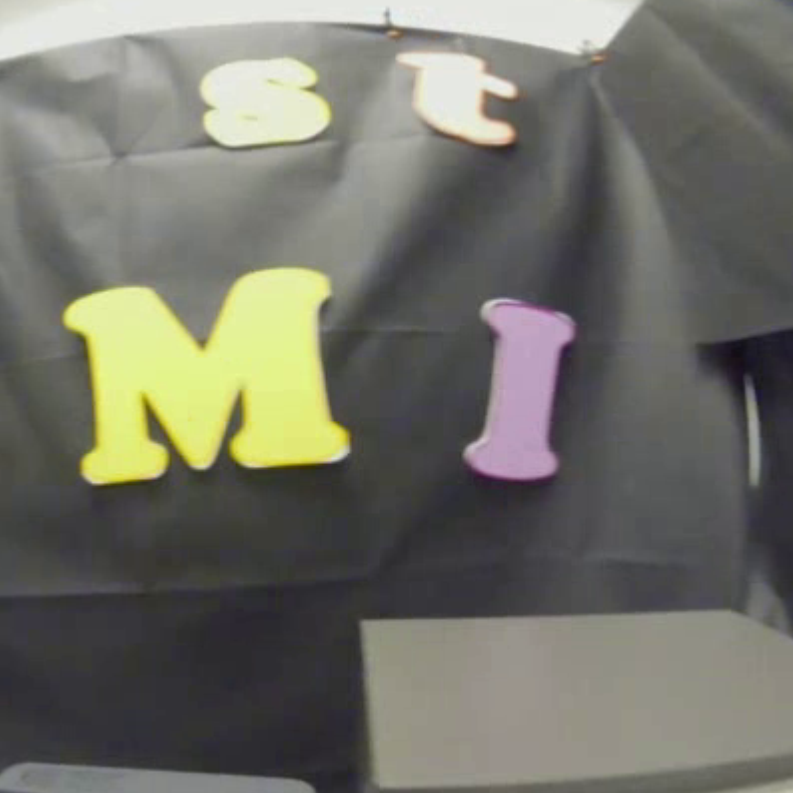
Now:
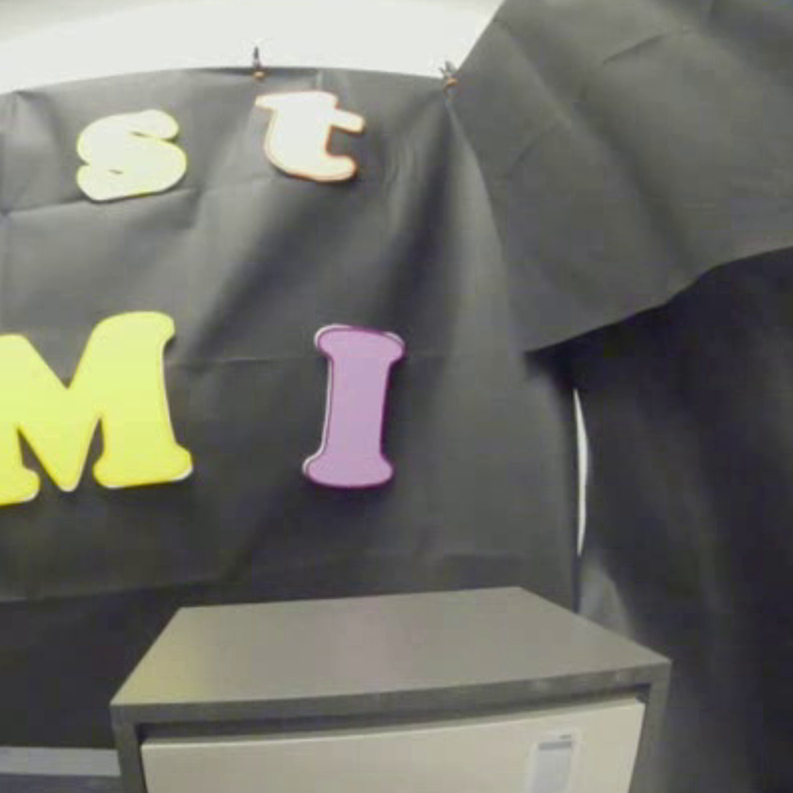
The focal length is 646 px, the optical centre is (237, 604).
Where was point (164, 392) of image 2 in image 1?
[318, 359]
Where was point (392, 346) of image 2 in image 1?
[563, 327]
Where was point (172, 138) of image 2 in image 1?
[310, 88]
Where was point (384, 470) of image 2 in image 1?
[551, 463]
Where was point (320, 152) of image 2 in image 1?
[475, 115]
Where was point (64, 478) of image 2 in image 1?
[196, 454]
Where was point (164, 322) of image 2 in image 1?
[317, 280]
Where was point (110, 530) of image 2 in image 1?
[246, 516]
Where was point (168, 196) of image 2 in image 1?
[311, 147]
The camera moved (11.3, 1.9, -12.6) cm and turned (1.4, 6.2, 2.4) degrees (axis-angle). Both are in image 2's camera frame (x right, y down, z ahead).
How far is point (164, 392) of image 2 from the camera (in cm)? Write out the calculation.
Same point in image 1: (318, 359)
Lens distortion: too large to triangulate
Estimated depth: about 92.4 cm
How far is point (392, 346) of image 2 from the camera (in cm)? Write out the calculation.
Same point in image 1: (563, 327)
Lens distortion: too large to triangulate
Estimated depth: about 91.9 cm
